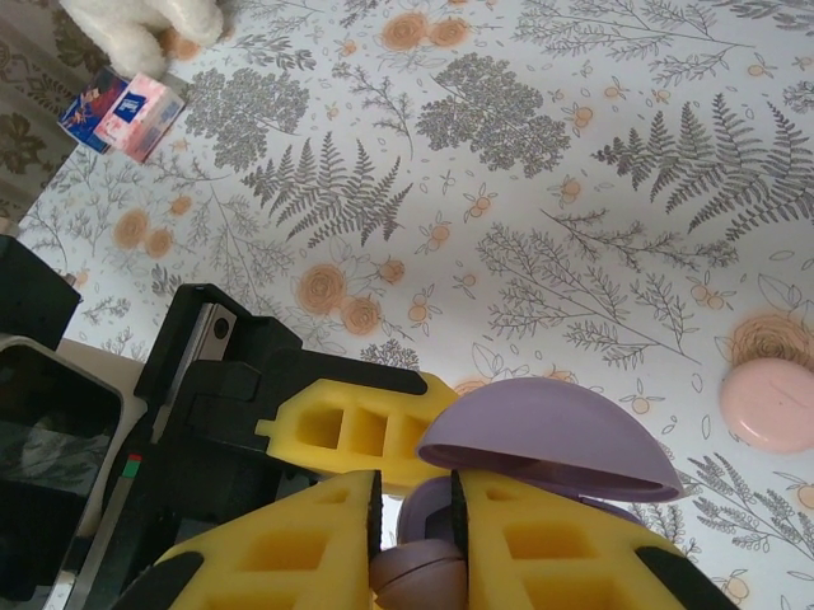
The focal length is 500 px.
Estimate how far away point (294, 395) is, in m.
0.120
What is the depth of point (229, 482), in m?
0.124
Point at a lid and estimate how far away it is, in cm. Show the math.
Pixel: (552, 435)
Opposite edges: (445, 411), (669, 462)
Apparent size = √((669 − 445)² + (462 − 411)²) = 230 px
True size ≈ 3.8 cm
Depth = focal length × true size ÷ apparent size = 500 × 3.8 ÷ 230 = 8.3 cm
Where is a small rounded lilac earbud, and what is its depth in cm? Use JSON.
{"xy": [420, 575], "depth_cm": 7.7}
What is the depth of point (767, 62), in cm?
32.4
